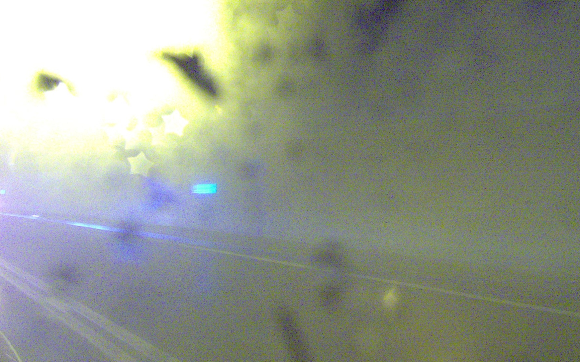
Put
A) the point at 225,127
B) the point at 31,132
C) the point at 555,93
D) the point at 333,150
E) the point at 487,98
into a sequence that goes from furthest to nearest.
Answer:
the point at 31,132
the point at 225,127
the point at 333,150
the point at 487,98
the point at 555,93

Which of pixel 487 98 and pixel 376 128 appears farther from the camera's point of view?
pixel 376 128

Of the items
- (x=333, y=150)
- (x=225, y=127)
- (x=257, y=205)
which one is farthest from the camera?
(x=225, y=127)

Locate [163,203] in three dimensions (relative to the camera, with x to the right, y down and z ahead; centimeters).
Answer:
(-467, 80, 1208)

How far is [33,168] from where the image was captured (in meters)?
21.2

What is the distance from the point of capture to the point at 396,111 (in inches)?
267

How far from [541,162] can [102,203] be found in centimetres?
1617

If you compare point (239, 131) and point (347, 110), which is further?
point (239, 131)

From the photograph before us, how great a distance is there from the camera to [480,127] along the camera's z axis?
592 centimetres

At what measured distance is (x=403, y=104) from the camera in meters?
6.66

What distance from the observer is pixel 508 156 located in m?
5.65

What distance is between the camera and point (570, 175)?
5187 millimetres

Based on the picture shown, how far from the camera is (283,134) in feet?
28.2

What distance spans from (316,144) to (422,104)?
8.21 ft

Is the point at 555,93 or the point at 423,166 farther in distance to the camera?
the point at 423,166

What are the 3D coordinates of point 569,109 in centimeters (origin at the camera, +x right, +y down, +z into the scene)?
(421, -105, 520)

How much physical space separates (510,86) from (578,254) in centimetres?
267

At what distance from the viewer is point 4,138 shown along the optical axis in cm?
2102

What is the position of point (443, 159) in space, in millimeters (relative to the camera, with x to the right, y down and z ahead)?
(2843, -387, 6277)

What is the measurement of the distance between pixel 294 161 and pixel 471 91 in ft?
13.4

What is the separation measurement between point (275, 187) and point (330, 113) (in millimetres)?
2428

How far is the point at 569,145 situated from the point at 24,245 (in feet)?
39.6

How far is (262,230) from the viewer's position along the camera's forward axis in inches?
348
